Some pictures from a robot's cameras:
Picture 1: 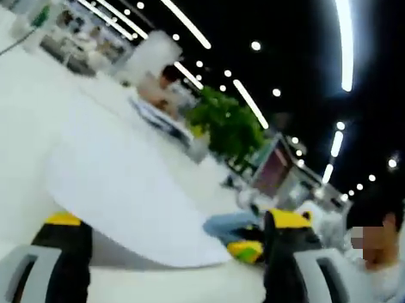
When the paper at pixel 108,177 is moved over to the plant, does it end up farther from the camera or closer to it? Farther
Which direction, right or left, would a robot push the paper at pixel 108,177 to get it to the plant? Right
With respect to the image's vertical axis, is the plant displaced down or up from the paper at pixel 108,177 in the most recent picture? Up
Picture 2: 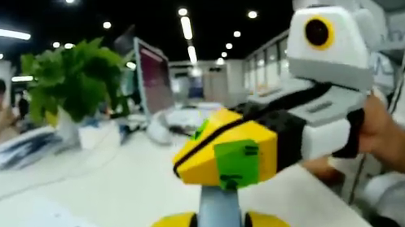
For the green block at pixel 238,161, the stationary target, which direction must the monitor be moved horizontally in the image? Right
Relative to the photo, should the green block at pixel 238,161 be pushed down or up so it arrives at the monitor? Up
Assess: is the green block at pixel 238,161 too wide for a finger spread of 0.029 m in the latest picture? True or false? False
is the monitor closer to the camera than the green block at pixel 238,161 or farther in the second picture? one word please Farther
